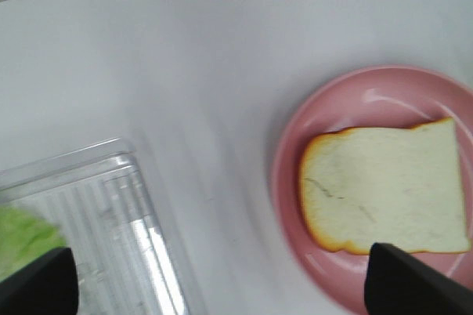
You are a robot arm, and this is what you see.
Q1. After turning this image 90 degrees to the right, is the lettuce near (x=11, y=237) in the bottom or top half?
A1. top

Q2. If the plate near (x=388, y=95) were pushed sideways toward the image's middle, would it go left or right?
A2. left

